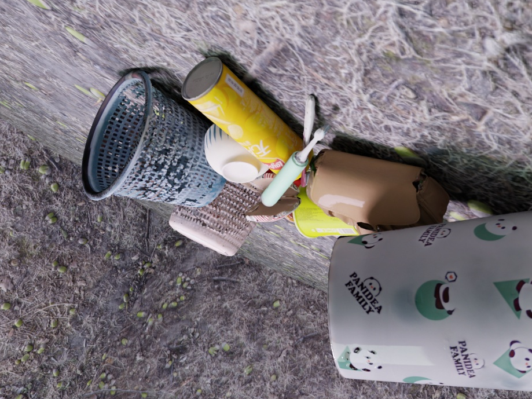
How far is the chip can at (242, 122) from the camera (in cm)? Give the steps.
Opposite edges: (192, 69), (286, 160)
Real size parallel to the image plane ≈ 18.7 cm
Size in the image = √((286 − 192)² + (160 − 69)²) = 131 px
Focal length ≈ 530 px
Depth = focal length × real size ÷ size in the image = 530 × 18.7 ÷ 131 = 75.7 cm
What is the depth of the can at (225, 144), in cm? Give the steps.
Opposite edges: (207, 129), (264, 173)
Real size parallel to the image plane ≈ 12.7 cm
Size in the image = √((264 − 207)² + (173 − 129)²) = 72 px
Depth = focal length × real size ÷ size in the image = 530 × 12.7 ÷ 72 = 93.5 cm
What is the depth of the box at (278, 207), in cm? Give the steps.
Opposite edges: (242, 184), (299, 203)
Real size parallel to the image plane ≈ 10.7 cm
Size in the image = √((299 − 242)² + (203 − 184)²) = 60 px
Depth = focal length × real size ÷ size in the image = 530 × 10.7 ÷ 60 = 94.5 cm
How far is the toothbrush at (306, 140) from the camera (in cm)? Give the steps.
Opposite edges: (311, 94), (304, 185)
Real size parallel to the image plane ≈ 12.8 cm
Size in the image = √((311 − 304)² + (185 − 94)²) = 91 px
Depth = focal length × real size ÷ size in the image = 530 × 12.8 ÷ 91 = 74.5 cm
